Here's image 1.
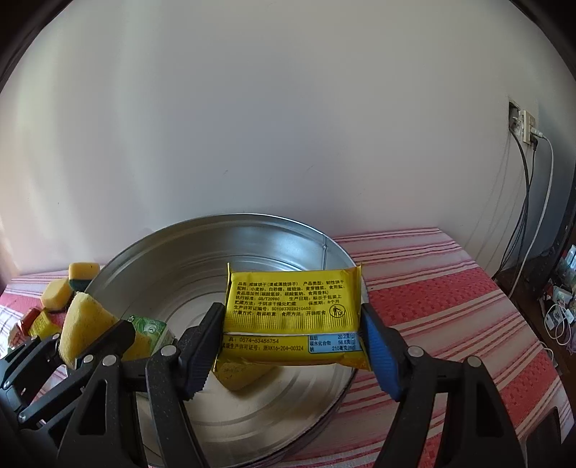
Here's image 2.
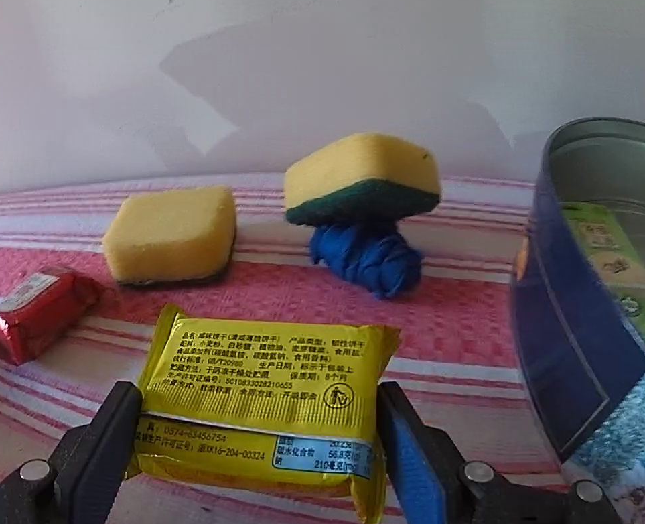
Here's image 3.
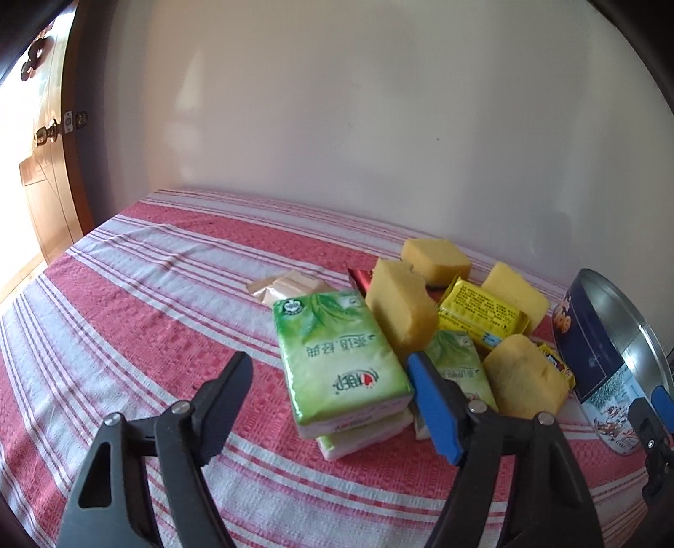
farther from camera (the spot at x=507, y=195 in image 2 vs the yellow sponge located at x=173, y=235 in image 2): spot at x=507, y=195 in image 2
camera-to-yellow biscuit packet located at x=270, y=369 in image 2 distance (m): 0.111
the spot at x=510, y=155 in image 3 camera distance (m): 0.242
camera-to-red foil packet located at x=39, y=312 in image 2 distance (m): 0.164
